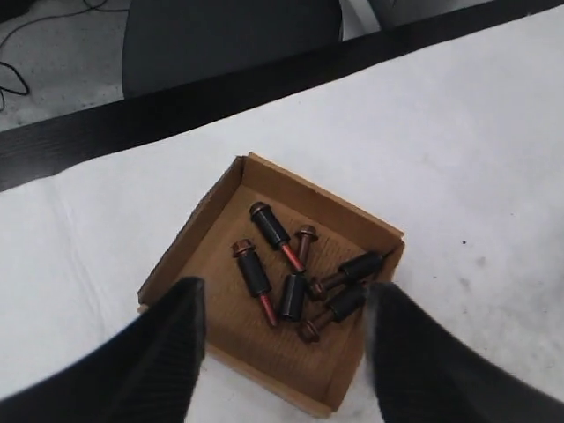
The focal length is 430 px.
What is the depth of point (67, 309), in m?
0.327
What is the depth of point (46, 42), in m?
1.314
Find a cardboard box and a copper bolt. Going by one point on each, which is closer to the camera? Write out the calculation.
Cardboard box: pixel (312, 374), depth ≈ 33.2 cm
Copper bolt: pixel (306, 233), depth ≈ 36.9 cm
Depths: 33.2 < 36.9
Closer to the camera: cardboard box
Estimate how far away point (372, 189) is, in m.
0.417
